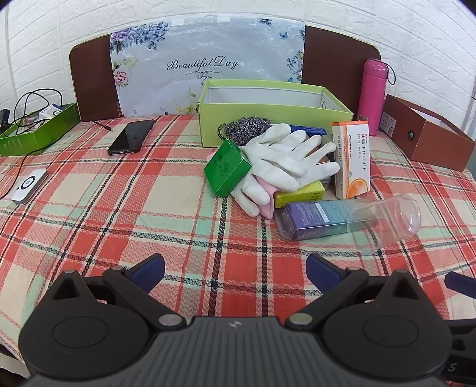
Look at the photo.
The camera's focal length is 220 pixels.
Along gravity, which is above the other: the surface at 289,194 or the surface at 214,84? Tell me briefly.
It's the surface at 214,84.
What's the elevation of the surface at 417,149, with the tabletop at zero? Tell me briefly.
Its height is 4.2 centimetres.
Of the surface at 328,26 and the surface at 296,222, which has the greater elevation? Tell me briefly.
It's the surface at 328,26.
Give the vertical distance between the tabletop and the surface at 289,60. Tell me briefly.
Its height is 14.7 centimetres.
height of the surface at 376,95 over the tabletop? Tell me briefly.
It's 11.3 centimetres up.
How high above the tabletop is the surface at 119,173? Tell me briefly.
Its height is 0.0 centimetres.
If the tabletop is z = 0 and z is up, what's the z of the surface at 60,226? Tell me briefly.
Its height is 0.0 centimetres.
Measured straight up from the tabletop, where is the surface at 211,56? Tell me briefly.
It's 14.6 centimetres up.
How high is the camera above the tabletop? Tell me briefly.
It's 20.8 centimetres up.
